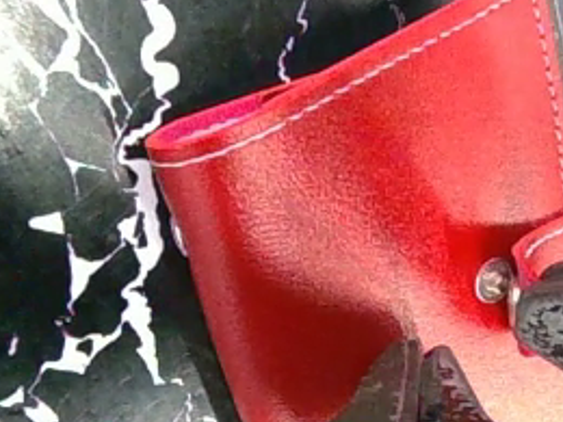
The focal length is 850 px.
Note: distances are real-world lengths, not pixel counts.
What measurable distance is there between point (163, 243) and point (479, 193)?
5.6 centimetres

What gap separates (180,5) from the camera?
12.9 centimetres

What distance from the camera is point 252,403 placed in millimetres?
139

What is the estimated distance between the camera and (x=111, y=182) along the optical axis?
0.426 ft

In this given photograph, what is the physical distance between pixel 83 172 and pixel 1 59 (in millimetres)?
19

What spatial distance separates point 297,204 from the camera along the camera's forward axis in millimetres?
130

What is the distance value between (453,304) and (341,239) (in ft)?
0.100

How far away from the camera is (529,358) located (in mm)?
167

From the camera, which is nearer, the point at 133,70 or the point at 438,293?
the point at 133,70

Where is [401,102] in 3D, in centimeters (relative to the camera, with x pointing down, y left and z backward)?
(-1.7, -1.9, -13.4)

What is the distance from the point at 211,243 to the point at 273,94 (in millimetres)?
24

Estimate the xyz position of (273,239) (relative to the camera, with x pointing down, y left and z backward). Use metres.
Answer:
(0.004, 0.001, -0.130)

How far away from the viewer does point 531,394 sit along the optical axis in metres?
0.169

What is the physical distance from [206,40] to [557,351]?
0.249 feet

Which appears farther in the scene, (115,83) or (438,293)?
(438,293)

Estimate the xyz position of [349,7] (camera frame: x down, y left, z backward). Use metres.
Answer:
(-0.034, -0.012, -0.143)

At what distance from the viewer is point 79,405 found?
0.135m

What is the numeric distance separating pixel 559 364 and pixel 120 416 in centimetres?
7.3

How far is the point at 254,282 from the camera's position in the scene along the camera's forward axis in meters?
0.131

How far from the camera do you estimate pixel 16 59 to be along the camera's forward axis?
0.120 meters
